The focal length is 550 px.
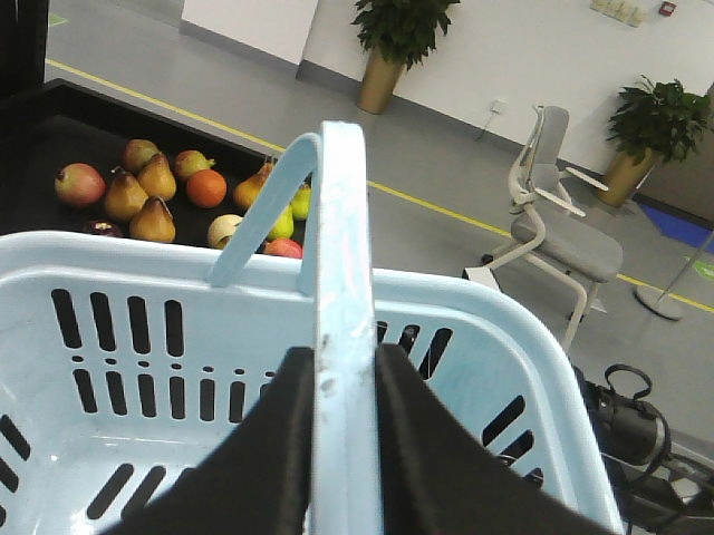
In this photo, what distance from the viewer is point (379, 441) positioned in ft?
0.341

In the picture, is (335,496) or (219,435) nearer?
(335,496)

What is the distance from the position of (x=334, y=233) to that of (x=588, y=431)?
0.150 metres

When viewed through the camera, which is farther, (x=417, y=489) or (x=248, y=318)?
(x=248, y=318)

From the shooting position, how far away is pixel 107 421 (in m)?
0.325

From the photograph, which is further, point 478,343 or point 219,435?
point 219,435

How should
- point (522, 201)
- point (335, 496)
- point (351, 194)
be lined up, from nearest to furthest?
point (335, 496), point (351, 194), point (522, 201)

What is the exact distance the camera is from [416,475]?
0.072 m

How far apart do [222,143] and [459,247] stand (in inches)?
88.38

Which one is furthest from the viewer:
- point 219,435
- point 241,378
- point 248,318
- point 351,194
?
point 219,435

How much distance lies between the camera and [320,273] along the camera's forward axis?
13.2cm

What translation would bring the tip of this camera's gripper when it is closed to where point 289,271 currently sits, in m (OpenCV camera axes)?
(-0.025, -0.018, 0.133)

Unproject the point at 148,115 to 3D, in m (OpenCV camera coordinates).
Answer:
(-0.418, -0.279, 1.192)

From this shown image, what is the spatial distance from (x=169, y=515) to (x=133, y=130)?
50.23 inches

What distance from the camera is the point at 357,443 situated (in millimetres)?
105

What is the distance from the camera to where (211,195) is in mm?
1065

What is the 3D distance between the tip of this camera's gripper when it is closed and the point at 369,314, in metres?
0.016

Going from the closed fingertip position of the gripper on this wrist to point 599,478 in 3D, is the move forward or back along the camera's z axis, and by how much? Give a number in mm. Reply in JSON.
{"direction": "forward", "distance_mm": 88}

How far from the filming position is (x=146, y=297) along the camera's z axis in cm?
25.6

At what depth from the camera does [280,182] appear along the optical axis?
0.648 ft

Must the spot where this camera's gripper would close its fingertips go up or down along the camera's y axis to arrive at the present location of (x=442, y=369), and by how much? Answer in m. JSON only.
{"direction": "down", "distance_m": 0.035}

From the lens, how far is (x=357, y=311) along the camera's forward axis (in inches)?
4.94

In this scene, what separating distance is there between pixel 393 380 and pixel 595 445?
6.25 inches

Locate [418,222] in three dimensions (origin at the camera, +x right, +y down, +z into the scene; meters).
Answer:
(0.458, -0.136, 3.334)

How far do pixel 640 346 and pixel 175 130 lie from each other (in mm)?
2860

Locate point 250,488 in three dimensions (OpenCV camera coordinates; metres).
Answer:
(-0.011, 0.029, 0.067)

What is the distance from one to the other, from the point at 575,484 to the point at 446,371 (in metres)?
0.084
